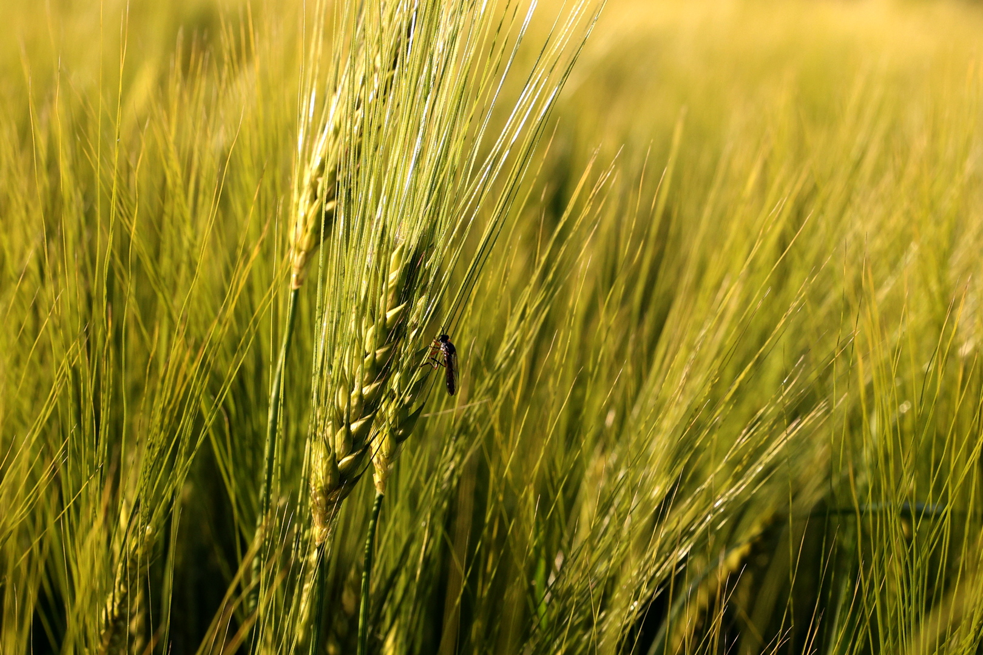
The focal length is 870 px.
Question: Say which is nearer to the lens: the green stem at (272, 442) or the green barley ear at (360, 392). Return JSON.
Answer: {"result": "green barley ear"}

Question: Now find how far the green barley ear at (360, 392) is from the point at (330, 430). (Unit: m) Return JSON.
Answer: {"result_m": 0.010}

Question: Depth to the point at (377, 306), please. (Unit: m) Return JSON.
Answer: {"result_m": 0.162}

